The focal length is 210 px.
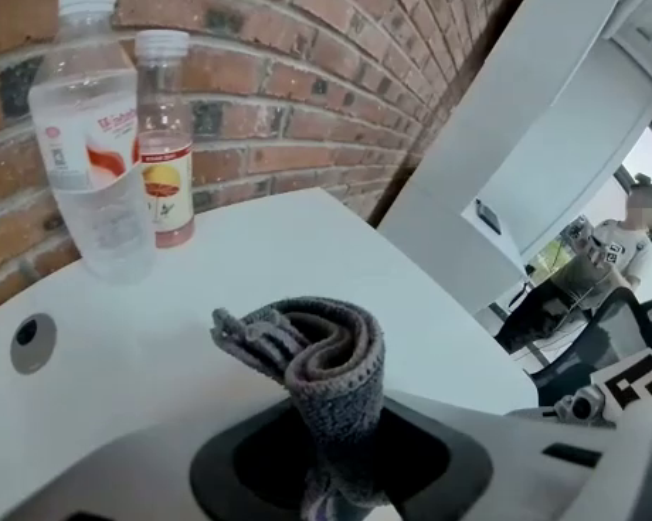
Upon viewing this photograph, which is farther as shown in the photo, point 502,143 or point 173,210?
point 502,143

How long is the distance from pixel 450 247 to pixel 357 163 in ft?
1.730

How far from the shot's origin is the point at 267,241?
0.906ft

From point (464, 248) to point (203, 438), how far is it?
94.1 centimetres

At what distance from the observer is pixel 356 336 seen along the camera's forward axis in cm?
7.7

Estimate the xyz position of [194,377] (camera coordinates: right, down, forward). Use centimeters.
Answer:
(-10.7, 9.1, 14.2)

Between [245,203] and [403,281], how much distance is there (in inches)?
10.64

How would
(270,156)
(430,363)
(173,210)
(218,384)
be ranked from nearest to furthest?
(218,384), (173,210), (430,363), (270,156)

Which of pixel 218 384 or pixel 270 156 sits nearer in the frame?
pixel 218 384

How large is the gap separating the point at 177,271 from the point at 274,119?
0.243m

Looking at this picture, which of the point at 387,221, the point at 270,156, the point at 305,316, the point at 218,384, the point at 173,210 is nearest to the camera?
the point at 305,316

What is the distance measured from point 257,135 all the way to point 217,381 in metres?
0.308

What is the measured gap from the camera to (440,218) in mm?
792

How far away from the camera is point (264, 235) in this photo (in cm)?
28.1

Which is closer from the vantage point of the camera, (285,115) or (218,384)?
(218,384)

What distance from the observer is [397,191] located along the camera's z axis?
107.4cm

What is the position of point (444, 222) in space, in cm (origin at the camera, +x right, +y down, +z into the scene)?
(46.9, -15.9, 78.8)

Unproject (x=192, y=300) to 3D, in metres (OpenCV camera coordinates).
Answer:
(-0.128, 0.036, 0.185)

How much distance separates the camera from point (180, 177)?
0.575ft

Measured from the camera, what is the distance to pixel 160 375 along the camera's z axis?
13.1cm

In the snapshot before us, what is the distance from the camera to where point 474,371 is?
0.242m

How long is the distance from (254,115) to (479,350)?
1.565 ft

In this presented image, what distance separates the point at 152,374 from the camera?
129mm
